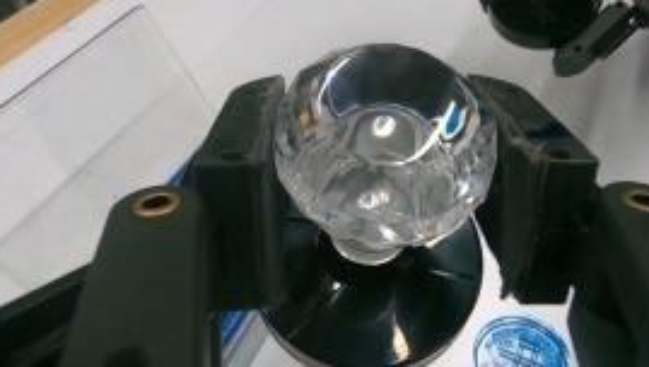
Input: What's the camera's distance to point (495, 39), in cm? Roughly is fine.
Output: I'd estimate 38 cm.
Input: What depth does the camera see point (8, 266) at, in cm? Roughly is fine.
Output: Estimated at 29 cm.
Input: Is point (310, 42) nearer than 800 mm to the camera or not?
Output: yes
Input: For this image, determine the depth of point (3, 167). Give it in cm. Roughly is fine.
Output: Looks like 24 cm.
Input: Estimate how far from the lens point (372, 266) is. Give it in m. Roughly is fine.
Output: Roughly 0.10 m from the viewpoint.
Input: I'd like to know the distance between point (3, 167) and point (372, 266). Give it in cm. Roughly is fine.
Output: Best guess: 21 cm.
